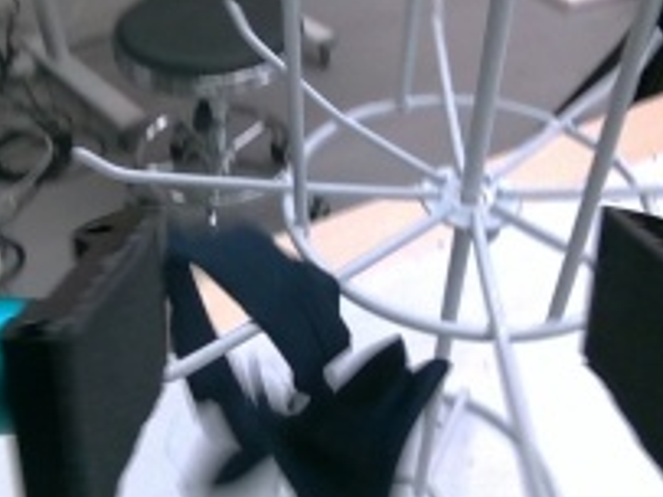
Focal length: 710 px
Is the spot at pixel column 396, row 17 more remote from the camera than the spot at pixel column 230, row 80? Yes or no?
yes

does the spot at pixel column 174, row 161 exceed 3 meters in distance from the camera
Yes or no?
no

I'd like the distance from the camera to the spot at pixel column 631, row 112. Tell me briefly.
It's roughly 0.62 meters from the lens.

how far apart the spot at pixel column 396, row 17 and the spot at pixel column 631, row 112
Tell me briefly.
1.56 meters

